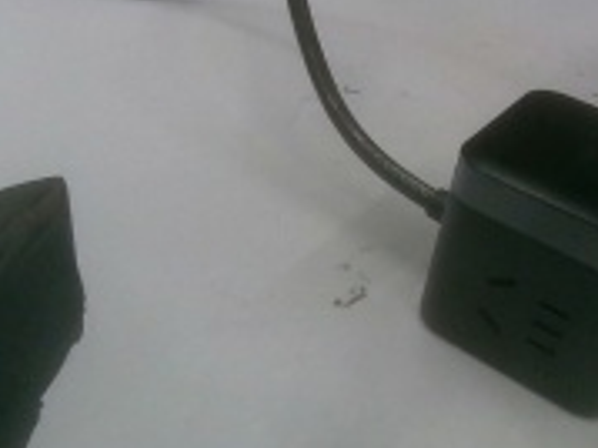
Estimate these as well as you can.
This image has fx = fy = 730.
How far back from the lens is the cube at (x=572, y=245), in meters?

approx. 0.167 m

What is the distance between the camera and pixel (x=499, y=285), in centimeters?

approx. 18.5 cm

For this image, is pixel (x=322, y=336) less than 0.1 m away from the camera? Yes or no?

no

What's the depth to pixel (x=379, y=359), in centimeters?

approx. 20.0 cm

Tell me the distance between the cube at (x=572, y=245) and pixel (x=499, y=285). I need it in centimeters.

approx. 2.4 cm

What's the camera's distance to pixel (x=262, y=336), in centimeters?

approx. 20.2 cm

